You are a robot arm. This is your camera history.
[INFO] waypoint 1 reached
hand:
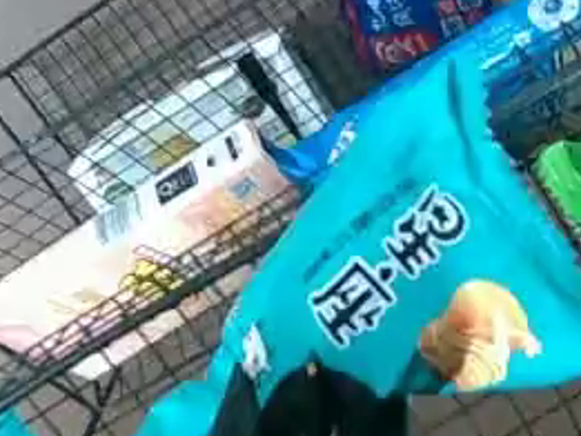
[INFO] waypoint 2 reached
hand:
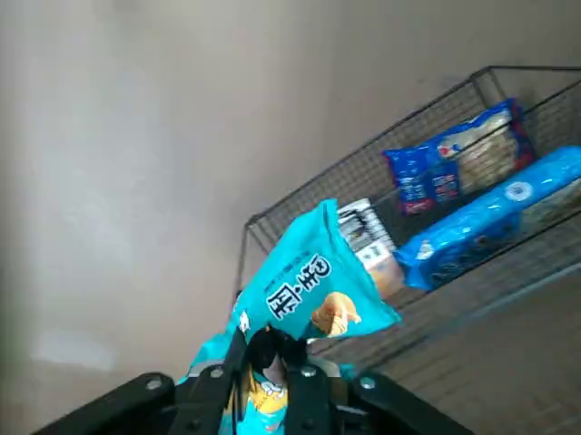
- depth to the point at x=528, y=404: 57 cm
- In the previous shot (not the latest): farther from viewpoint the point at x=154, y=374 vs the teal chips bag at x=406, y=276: the point at x=154, y=374
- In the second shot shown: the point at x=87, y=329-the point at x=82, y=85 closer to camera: the point at x=82, y=85
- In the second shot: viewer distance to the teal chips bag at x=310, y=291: 13 cm
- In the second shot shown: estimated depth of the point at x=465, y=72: 51 cm
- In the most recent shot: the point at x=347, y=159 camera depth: 55 cm
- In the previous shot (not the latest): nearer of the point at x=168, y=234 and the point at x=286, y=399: the point at x=286, y=399
